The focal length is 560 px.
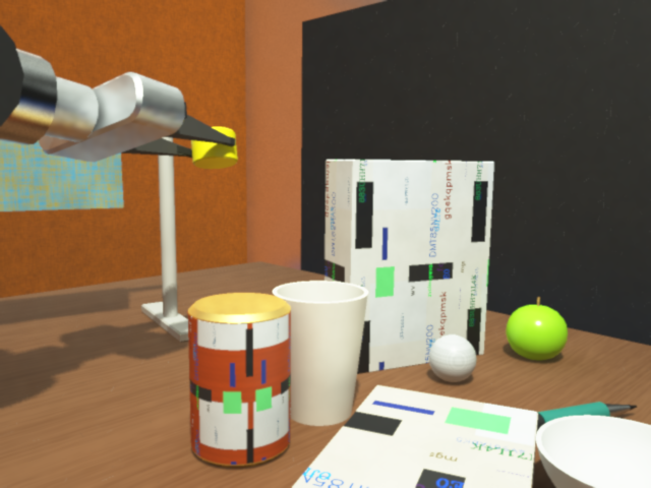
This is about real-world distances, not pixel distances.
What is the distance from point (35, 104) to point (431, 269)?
1.284 ft

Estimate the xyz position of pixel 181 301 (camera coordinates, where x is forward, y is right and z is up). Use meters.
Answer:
(0.858, -0.219, -0.088)

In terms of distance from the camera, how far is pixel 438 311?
60.1cm

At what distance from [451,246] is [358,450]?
0.975 ft

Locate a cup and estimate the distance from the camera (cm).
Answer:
[323, 348], 44.1 cm

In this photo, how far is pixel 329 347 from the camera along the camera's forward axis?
1.448 ft

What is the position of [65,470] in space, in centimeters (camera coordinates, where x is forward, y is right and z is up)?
(38.8, -17.9, -15.6)

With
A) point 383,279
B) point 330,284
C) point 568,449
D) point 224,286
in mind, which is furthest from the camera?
point 224,286

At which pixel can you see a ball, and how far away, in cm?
(453, 358), 53.2 cm

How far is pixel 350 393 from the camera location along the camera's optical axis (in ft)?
1.53

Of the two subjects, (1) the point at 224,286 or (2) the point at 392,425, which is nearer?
(2) the point at 392,425

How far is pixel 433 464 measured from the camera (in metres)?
0.34

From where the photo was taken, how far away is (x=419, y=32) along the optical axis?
1.02m

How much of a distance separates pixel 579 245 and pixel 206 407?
66.1 cm

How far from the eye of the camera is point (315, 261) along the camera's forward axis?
1.27 meters

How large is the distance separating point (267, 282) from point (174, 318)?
29.8 cm

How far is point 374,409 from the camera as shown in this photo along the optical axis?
0.41 m

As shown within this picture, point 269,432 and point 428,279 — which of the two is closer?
point 269,432

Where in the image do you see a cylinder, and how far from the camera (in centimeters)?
(215, 153), 55.3 centimeters

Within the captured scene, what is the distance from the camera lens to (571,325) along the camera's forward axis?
86.7 centimetres

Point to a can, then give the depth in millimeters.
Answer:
(239, 378), 380 millimeters
